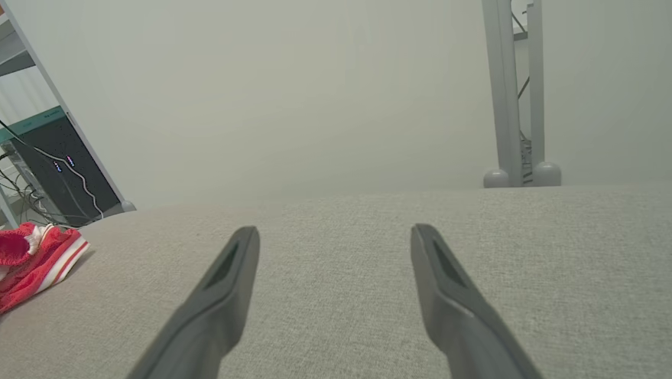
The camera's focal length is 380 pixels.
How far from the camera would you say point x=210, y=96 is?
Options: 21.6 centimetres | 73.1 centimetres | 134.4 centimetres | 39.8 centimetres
73.1 centimetres

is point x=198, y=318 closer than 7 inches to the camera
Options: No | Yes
Yes

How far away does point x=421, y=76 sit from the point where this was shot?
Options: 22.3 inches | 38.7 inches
22.3 inches

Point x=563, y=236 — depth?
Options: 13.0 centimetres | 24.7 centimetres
24.7 centimetres

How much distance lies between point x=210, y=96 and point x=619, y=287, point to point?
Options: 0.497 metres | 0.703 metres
0.703 metres

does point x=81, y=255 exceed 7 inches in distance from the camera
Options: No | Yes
Yes

